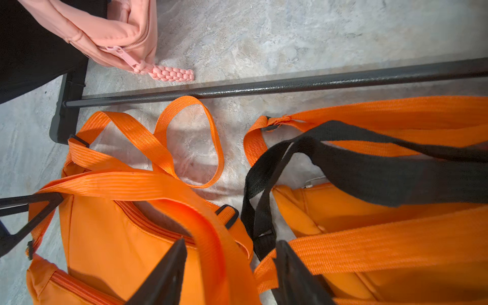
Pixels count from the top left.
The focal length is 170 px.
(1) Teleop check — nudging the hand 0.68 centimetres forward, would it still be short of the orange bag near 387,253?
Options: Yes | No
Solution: Yes
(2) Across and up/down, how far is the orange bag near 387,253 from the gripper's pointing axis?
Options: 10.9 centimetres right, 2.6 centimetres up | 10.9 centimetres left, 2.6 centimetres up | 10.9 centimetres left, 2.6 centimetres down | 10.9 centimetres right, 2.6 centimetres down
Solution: 10.9 centimetres right, 2.6 centimetres down
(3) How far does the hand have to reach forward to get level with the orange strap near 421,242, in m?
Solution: 0.017 metres
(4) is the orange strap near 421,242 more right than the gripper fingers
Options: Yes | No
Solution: Yes
